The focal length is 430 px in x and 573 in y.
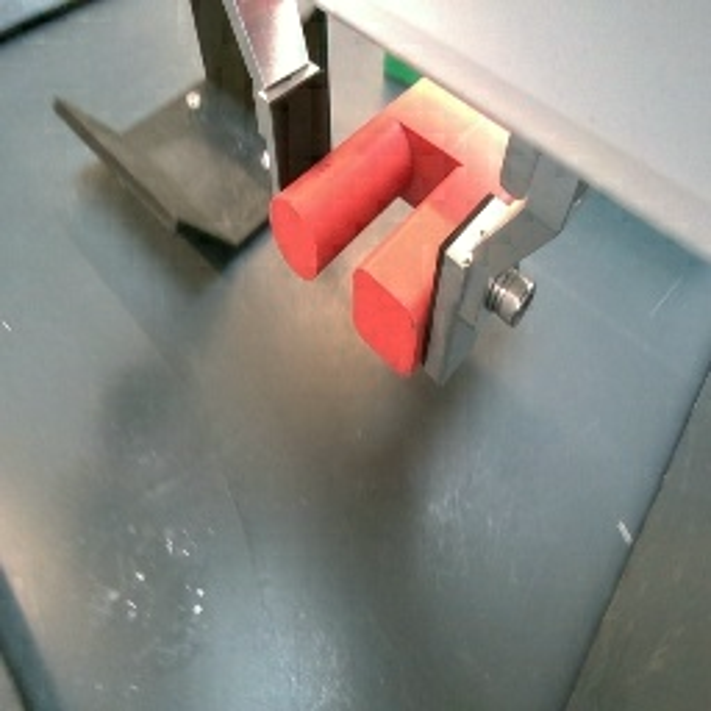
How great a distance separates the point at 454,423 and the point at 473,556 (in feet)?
0.142

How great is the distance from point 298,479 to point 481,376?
3.55 inches

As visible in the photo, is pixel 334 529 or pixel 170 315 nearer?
pixel 334 529

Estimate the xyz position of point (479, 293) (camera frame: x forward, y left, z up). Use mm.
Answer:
(116, -35, 13)

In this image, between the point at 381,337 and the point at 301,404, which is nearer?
the point at 381,337

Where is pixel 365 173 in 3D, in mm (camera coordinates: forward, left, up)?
(156, -6, 49)

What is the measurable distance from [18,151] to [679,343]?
1.307 feet

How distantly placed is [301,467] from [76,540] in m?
0.090

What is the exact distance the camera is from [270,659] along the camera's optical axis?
149mm

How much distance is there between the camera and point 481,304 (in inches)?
4.66

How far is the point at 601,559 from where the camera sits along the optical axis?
16.2cm

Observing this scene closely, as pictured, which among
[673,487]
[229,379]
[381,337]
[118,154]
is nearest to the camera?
[381,337]

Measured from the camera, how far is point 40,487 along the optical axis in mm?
179

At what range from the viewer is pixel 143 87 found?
31.8 centimetres

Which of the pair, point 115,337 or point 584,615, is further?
point 115,337

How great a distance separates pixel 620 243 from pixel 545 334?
0.238ft

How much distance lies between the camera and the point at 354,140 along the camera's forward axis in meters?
0.160

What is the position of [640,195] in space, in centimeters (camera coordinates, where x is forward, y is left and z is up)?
(6.2, -4.2, 1.7)

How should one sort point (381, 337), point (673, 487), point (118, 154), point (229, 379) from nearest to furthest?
point (381, 337) → point (673, 487) → point (229, 379) → point (118, 154)

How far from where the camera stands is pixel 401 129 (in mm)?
164

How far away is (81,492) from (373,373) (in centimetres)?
13.0

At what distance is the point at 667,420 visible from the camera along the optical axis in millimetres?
188

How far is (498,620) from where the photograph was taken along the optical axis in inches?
6.04
